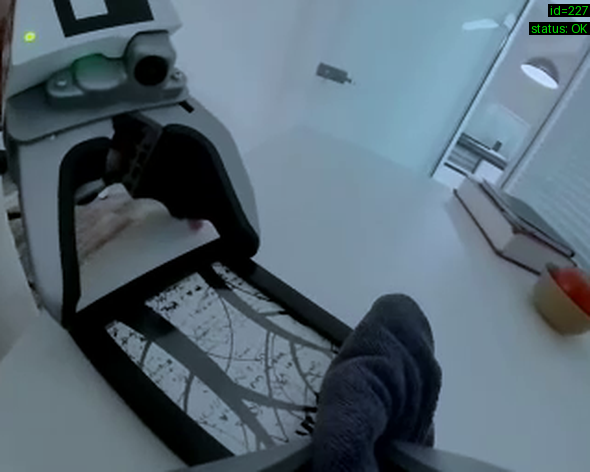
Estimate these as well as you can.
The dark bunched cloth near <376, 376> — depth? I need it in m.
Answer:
0.096
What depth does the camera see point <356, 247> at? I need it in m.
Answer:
0.275
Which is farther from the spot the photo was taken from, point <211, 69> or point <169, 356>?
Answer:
point <211, 69>
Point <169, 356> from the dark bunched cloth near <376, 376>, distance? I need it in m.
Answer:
0.101
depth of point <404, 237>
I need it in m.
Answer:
0.323
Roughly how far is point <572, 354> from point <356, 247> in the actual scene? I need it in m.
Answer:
0.311
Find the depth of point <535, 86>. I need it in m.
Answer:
1.620
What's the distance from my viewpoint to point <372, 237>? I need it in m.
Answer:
0.300
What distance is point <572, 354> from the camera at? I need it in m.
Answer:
0.219
